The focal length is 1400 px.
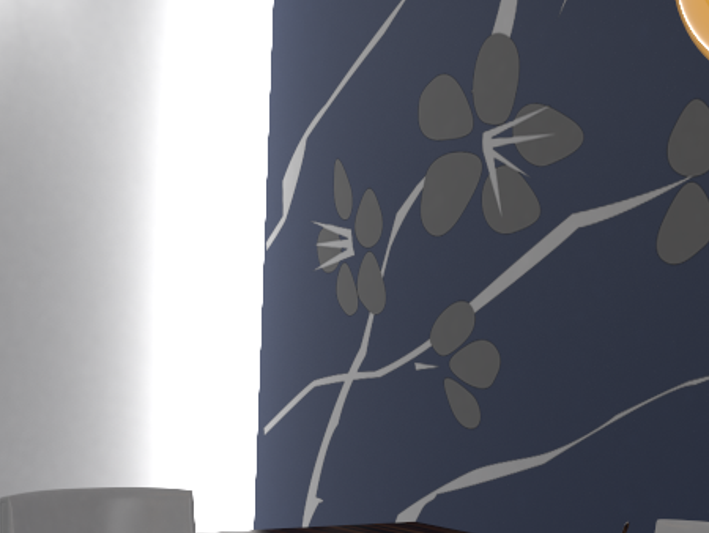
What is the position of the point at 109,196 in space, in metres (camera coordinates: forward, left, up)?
(5.47, 0.97, 0.28)

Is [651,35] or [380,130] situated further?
[380,130]

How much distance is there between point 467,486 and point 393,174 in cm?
112

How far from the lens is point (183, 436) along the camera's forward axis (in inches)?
223

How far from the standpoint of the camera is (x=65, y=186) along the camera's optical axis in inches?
211

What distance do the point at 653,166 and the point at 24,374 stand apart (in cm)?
253

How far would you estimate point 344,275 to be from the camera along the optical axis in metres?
5.12

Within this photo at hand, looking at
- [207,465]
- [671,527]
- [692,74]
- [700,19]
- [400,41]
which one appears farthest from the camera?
[207,465]

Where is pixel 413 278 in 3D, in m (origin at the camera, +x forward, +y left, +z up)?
(4.80, -0.20, -0.04)

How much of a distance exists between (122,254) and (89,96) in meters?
0.64

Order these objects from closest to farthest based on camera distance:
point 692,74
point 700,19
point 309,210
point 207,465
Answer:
point 700,19 → point 692,74 → point 309,210 → point 207,465

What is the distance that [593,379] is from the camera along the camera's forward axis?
13.5 ft

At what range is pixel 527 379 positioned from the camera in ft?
14.2

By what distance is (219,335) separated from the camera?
5771mm

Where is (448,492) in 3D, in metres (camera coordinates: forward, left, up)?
(4.60, -0.30, -0.73)

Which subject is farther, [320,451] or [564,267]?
[320,451]

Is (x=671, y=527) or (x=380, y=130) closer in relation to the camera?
(x=671, y=527)

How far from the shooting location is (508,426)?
14.4ft

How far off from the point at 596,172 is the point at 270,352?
70.2 inches

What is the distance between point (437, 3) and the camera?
15.7 feet

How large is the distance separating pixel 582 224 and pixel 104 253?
2082mm

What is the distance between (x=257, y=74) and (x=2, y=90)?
3.84 ft

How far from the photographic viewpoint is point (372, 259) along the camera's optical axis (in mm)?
4988
